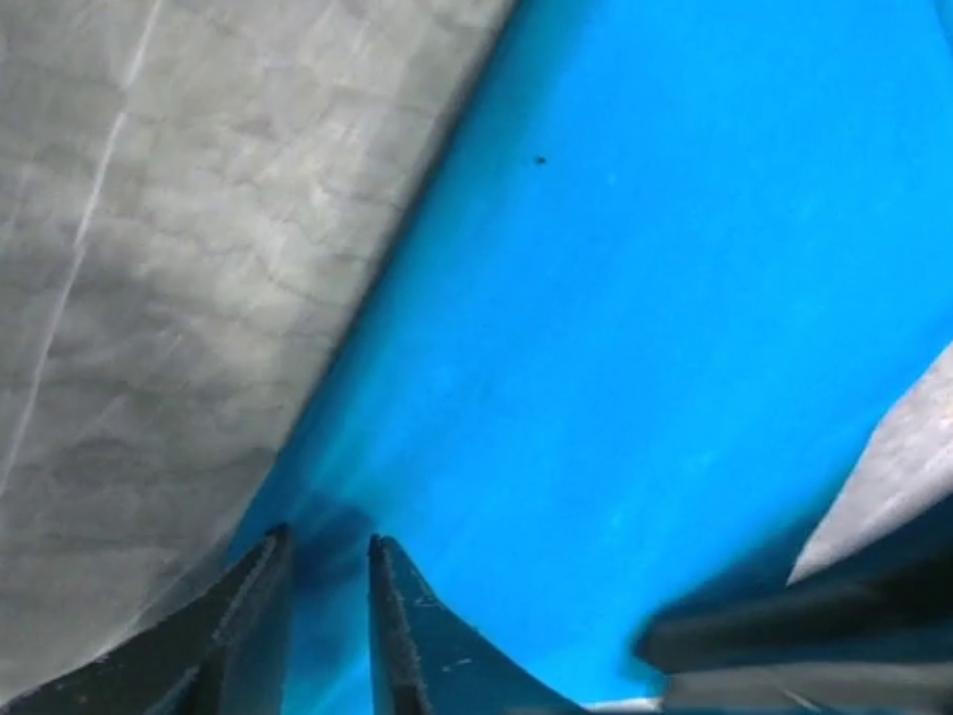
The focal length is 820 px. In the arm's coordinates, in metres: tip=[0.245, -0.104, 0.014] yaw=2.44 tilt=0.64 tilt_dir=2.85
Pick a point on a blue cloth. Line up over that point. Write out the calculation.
Blue cloth: pixel (726, 197)
Going straight down, the gripper lands at: (309, 531)
Error right in the image ~ 0.097 m
Error up in the image ~ 0.047 m
Image right, in the arm's axes = (cos(yaw), sin(yaw)) = (cos(2.44), sin(2.44)) = (-0.764, 0.645)
Image up, in the arm's axes = (-sin(yaw), cos(yaw)) = (-0.645, -0.764)
Move = error right * image right + error up * image up = 0.097 * (-0.764, 0.645) + 0.047 * (-0.645, -0.764) = (-0.104, 0.027) m
New position = tip + move = (0.245, -0.104) + (-0.104, 0.027) = (0.141, -0.077) m
Length of the move = sqrt((-0.104)**2 + 0.027**2) = 0.107 m
Lined up before the move (within 0.02 m)? 0.107 >= 0.02, so no
